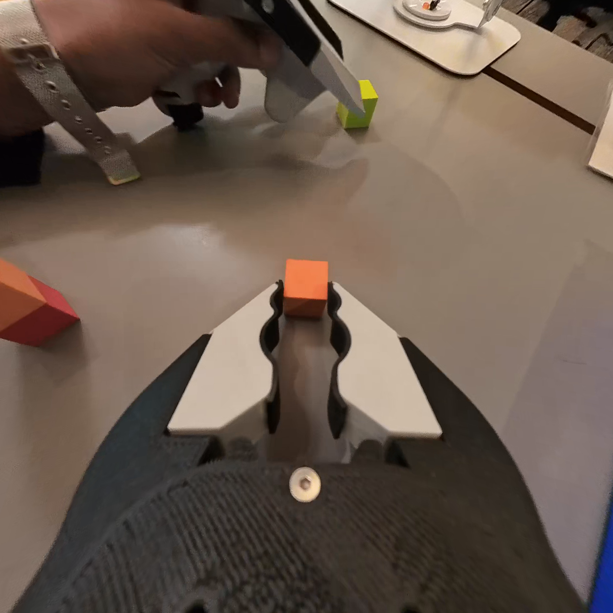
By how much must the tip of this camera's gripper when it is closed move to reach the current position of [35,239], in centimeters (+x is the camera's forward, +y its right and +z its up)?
(1.8, -18.0, 3.0)

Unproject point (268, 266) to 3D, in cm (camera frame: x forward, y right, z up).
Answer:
(18.0, -2.7, 2.8)

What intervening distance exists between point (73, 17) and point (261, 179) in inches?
4.93

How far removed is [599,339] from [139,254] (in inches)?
12.85

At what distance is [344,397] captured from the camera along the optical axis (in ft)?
0.234

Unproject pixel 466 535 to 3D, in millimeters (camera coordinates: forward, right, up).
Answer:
(44, 27, -39)

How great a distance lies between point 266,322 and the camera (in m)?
0.099

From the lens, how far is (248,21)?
0.154 metres

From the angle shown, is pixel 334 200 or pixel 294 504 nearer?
pixel 294 504

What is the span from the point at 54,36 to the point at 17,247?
123mm

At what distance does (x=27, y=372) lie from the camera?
141 millimetres

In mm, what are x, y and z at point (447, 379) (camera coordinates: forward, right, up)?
(77, 42, -22)

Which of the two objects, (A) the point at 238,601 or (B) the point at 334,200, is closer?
(A) the point at 238,601

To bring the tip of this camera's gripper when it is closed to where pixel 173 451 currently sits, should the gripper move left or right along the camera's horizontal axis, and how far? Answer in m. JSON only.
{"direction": "left", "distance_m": 0.030}

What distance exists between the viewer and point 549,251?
0.209m

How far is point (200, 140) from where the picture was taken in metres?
0.219

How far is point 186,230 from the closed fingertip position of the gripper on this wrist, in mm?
100

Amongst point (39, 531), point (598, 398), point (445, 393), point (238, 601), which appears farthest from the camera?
point (598, 398)

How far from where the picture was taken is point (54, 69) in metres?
0.143

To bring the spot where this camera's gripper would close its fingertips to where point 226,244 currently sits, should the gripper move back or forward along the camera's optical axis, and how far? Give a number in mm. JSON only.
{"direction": "forward", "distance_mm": 31}

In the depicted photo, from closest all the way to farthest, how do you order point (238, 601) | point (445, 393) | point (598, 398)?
point (238, 601) → point (445, 393) → point (598, 398)

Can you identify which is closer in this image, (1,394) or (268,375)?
(268,375)

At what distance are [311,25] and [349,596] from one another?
0.243 metres

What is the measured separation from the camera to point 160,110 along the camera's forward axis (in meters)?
0.227

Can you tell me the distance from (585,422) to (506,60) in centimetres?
41.4

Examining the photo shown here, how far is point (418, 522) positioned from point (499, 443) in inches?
1.22

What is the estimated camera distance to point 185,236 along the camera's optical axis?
0.600ft
